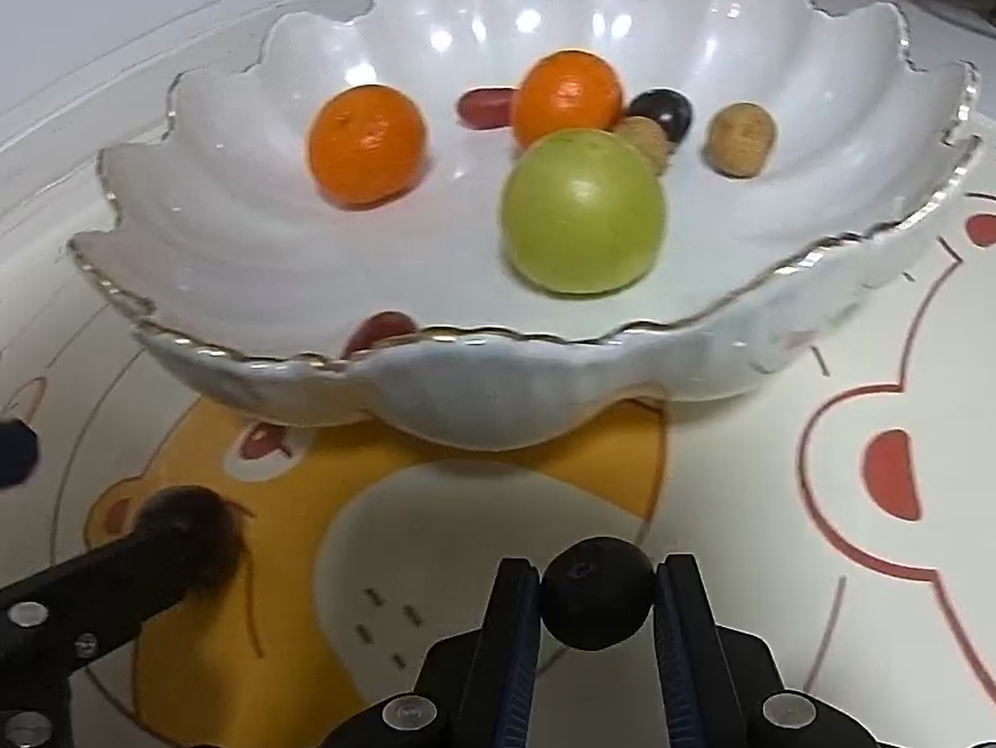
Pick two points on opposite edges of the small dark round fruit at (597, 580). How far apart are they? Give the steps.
True size ≈ 2.1 cm
Endpoints: (594, 652), (600, 536)
Size in pixels = √((600 − 594)² + (652 − 536)²) = 116 px
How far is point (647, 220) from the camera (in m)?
0.189
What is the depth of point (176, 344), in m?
0.115
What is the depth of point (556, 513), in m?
0.170
